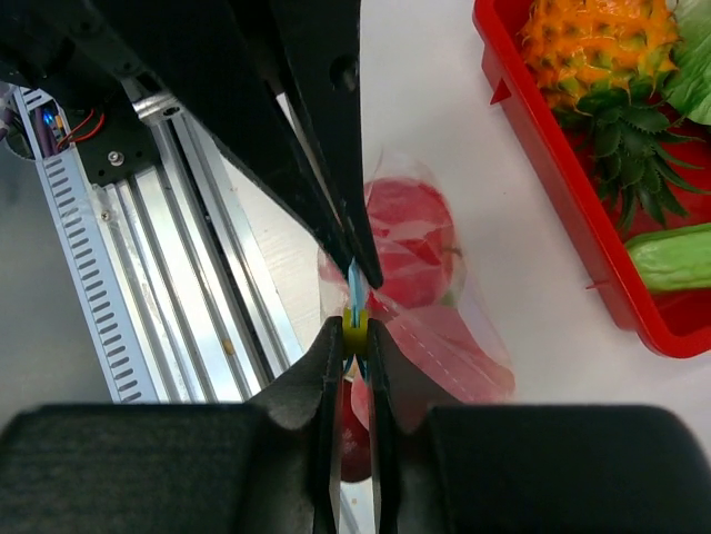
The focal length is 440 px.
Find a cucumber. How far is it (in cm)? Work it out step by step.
Location: (672, 258)
Edge pixels: (667, 231), (673, 290)
Size in pixels = sqrt((673 - 667)^2 + (290 - 231)^2) = 59 px
Actual size ≈ 4.4 cm
Depth = focal length * actual size / size in pixels = 440 * 4.4 / 59 = 32.8 cm
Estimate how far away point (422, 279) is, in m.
0.179
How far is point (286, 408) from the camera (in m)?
0.075
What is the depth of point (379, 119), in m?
0.394
